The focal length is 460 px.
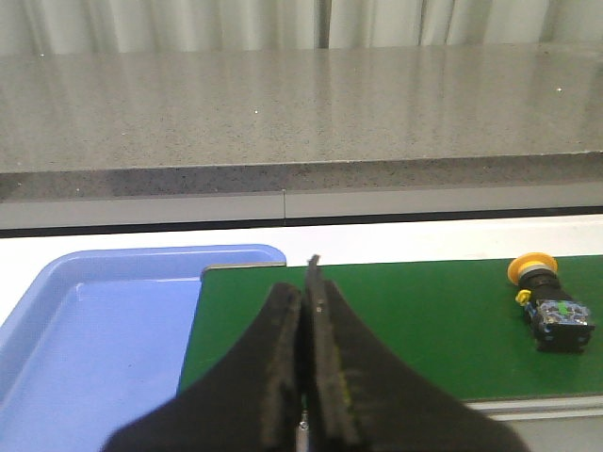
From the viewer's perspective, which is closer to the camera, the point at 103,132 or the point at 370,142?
the point at 370,142

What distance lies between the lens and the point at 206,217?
0.611 m

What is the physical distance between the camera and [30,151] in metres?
0.612

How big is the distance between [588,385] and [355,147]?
374mm

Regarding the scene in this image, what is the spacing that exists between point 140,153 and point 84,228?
12.5cm

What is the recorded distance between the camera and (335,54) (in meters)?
1.081

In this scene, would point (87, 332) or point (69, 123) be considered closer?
point (87, 332)

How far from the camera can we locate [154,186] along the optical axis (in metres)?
0.577

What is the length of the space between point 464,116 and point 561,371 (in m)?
0.450

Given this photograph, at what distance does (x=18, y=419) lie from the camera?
0.375 metres

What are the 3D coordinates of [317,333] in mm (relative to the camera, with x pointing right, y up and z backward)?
(3, -25, -91)

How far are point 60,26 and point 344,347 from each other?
1234mm

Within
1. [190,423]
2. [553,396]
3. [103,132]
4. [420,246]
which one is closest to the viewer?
[190,423]

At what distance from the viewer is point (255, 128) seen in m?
0.670

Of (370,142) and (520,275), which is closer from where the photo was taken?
(520,275)

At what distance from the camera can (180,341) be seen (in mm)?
444

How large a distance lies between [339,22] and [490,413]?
0.994 meters

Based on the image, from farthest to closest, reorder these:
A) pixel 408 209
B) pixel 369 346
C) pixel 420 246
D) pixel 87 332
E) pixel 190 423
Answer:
pixel 408 209 → pixel 420 246 → pixel 87 332 → pixel 369 346 → pixel 190 423

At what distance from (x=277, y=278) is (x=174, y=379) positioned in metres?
0.124

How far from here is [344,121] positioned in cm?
68.6

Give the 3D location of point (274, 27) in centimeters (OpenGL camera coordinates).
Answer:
(-6.7, 42.8, -112.0)

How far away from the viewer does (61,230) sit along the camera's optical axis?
611mm

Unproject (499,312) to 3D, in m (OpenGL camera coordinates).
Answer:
(0.158, -0.086, -0.373)
